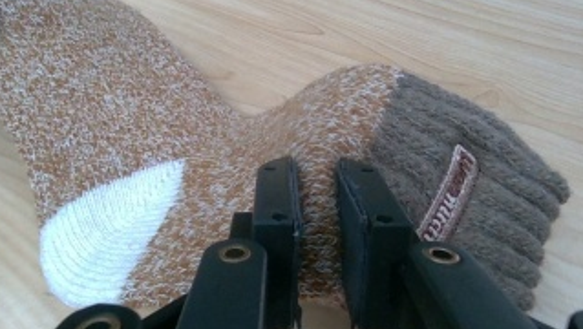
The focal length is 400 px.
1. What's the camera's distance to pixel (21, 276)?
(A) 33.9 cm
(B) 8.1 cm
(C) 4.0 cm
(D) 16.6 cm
D
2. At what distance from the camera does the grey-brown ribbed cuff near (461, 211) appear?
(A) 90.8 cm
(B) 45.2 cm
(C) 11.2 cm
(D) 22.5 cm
C
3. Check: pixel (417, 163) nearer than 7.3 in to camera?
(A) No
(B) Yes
B
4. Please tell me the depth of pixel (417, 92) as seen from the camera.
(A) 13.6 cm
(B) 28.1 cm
A
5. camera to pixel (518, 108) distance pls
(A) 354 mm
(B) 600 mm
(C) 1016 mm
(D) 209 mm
D
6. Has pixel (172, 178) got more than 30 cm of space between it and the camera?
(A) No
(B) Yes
A
